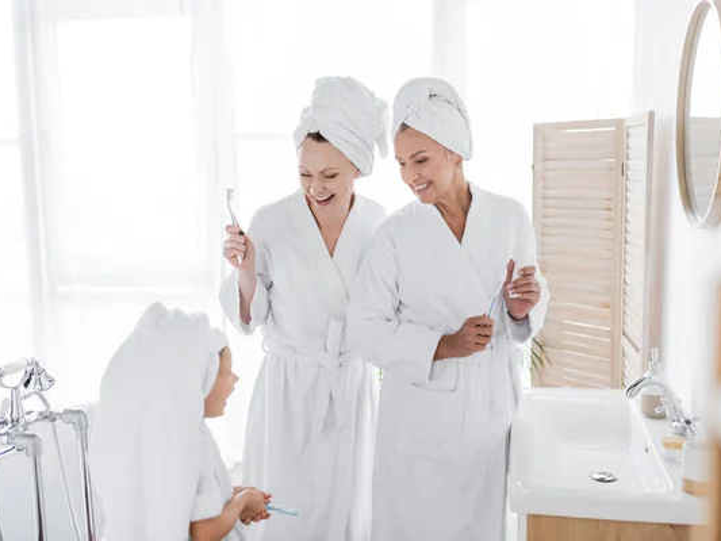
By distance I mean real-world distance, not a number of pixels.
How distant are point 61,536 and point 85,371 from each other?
3.98 feet

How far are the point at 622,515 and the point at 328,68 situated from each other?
226 cm

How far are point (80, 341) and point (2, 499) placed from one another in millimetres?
1267

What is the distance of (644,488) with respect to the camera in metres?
1.72

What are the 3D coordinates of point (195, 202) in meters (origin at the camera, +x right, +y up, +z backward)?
(-0.71, 0.29, -3.36)

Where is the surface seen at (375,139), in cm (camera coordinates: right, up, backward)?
(4, 35, -211)

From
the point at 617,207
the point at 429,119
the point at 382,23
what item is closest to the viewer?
the point at 429,119

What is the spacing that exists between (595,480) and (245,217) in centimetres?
204

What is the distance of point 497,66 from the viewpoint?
120 inches

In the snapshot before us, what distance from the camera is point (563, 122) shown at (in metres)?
2.68

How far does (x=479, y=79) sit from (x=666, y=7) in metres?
0.93

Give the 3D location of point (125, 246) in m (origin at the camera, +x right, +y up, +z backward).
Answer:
(-1.06, 0.11, -3.50)

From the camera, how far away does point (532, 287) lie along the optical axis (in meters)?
1.81

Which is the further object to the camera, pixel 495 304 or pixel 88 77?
pixel 88 77

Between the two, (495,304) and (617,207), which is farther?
(617,207)

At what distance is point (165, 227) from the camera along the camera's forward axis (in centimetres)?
344

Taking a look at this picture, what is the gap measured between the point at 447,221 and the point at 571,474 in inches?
26.8

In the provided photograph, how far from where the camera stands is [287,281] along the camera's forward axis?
2138 mm

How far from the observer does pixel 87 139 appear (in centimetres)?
346

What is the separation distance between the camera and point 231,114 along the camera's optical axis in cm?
330

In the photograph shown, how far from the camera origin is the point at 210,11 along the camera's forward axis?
3226 mm

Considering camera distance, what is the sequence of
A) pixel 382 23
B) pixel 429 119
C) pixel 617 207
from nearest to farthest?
1. pixel 429 119
2. pixel 617 207
3. pixel 382 23

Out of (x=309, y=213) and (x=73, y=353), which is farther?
(x=73, y=353)
